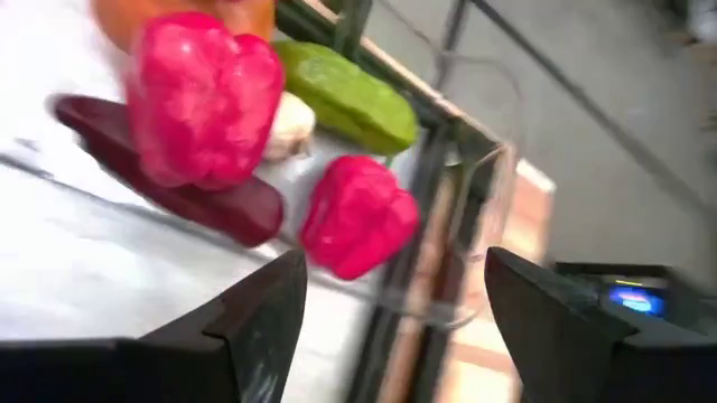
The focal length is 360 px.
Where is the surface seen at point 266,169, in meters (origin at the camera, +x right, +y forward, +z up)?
(-0.066, 0.253, 0.024)

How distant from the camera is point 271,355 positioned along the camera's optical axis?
77 millimetres

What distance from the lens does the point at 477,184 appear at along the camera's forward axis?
1.177 ft

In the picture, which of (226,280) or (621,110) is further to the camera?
(621,110)

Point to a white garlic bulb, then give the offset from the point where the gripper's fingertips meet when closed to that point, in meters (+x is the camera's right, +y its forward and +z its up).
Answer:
[289,123], offset (-0.052, 0.099, 0.065)

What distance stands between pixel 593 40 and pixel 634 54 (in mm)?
538

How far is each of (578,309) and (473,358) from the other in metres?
0.304

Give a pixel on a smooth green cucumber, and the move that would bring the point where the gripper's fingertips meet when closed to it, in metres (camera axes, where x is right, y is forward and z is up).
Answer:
[342, 95], offset (-0.024, 0.139, 0.092)

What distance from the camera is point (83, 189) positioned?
0.649 ft

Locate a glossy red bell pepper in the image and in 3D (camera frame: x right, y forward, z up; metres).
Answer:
(359, 213), at (-0.002, 0.235, -0.006)

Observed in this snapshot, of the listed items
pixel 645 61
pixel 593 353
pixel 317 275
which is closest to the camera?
pixel 593 353

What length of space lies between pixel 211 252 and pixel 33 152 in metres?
0.104

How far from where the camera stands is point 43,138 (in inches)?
7.51

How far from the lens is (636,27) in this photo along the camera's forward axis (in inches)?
95.59

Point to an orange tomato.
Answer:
(241, 16)

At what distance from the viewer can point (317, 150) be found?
0.277 meters

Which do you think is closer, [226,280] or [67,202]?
[67,202]

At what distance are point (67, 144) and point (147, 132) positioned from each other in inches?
3.25

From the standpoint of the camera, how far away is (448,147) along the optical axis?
0.335 metres

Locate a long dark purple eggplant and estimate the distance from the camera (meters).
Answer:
[168,186], 0.162 meters

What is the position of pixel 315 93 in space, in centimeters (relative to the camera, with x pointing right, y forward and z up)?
(-3.0, 23.7, 7.2)

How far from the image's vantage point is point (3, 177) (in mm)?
182
